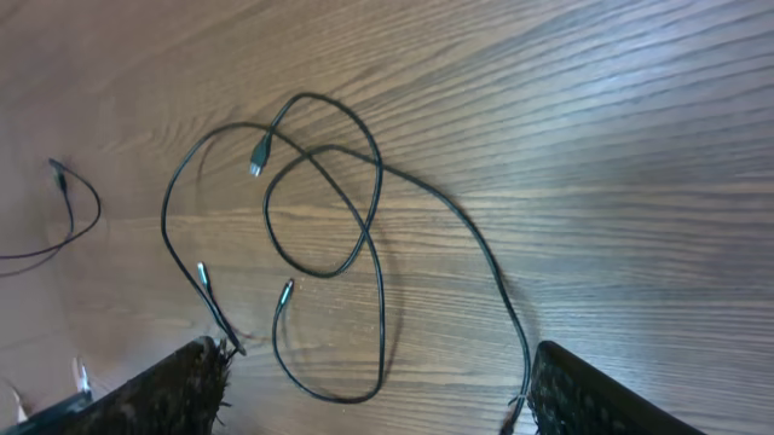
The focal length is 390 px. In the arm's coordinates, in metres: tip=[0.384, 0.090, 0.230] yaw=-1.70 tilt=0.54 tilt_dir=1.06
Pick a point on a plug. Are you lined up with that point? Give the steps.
Plug: at (259, 158)
Where the gripper would land: (539, 198)
Gap right in the picture ≈ -0.291 m
Gap up in the picture ≈ 0.016 m
Picture right, in the arm's axes = (cos(yaw), sin(yaw)) = (cos(-1.70), sin(-1.70)) = (-0.129, -0.992)
Picture up, in the arm's axes = (-sin(yaw), cos(yaw)) = (0.992, -0.129)
Move = gap right × picture right + gap up × picture up = -0.291 × (-0.129, -0.992) + 0.016 × (0.992, -0.129) = (0.053, 0.287) m
Target = tip + move = (0.384, 0.090) + (0.053, 0.287) = (0.437, 0.377) m
Length of the move = √(0.053² + 0.287²) = 0.292 m
Lined up (within 0.02 m)? 0.292 ≥ 0.02, so no
